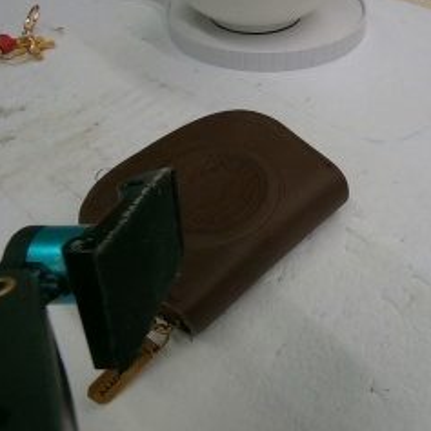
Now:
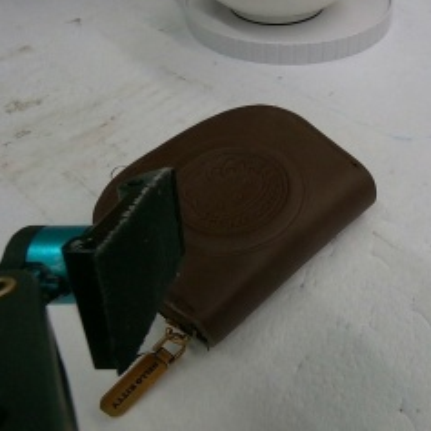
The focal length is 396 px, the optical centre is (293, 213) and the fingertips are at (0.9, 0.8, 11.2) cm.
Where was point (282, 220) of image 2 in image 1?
[260, 217]
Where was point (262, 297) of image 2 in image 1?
[242, 289]
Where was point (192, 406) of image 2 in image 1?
[176, 392]
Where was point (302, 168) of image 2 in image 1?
[279, 168]
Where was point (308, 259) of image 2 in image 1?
[285, 253]
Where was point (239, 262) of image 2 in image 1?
[219, 256]
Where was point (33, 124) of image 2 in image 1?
[18, 130]
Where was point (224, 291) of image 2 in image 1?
[205, 283]
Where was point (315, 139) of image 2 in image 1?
[291, 141]
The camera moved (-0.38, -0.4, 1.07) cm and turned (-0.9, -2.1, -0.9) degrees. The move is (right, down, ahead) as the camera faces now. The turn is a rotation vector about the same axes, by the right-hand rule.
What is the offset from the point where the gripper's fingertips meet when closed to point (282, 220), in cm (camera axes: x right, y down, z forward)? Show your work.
Match in image 1: (260, 217)
Lens distortion: small
Without the rotation = (260, 217) rotated by (0.9, 2.1, 0.9) degrees = (275, 210)
Disparity in y = 210 - 220 = -10 px
Pixels from centre = 210 - 213 = -3 px
Depth = (focal length × move down - pixels from centre × move ahead) / disparity = (396 × (-0.4) - (-3) × 1.07) / (-10) = (-158.4 - (-3.21)) / (-10) = -155.19 / (-10) = 15.5 cm
Right of the camera = (x - centre x) × depth / focal length = (282 - 293) × 15.5 / 396 = -0.4 cm
Down from the camera = (y - centre y) × depth / focal length = (220 - 213) × 15.5 / 396 = 0.3 cm
From the fingertips = (right, down, depth) - fingertips = (-0.4, 0.3, 15.5) - (0.9, 0.8, 11.2) = (-1.3, -0.5, 4.3) cm
Between the fingers? no
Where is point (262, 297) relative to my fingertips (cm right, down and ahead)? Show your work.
Match in image 1: (242, 289)
Lens distortion: small
Without the rotation = (242, 289) rotated by (0.9, 2.1, 0.9) degrees = (256, 282)
Disparity in y = 282 - 297 = -15 px
Pixels from centre = 282 - 213 = 69 px
Depth = (focal length × move down - pixels from centre × move ahead) / disparity = (396 × (-0.4) - 69 × 1.07) / (-15) = (-158.4 - 73.83) / (-15) = -232.23 / (-15) = 15.5 cm
Right of the camera = (x - centre x) × depth / focal length = (262 - 293) × 15.5 / 396 = -1.2 cm
Down from the camera = (y - centre y) × depth / focal length = (297 - 213) × 15.5 / 396 = 3.3 cm
From the fingertips = (right, down, depth) - fingertips = (-1.2, 3.3, 15.5) - (0.9, 0.8, 11.2) = (-2.1, 2.5, 4.3) cm
Between the fingers? no
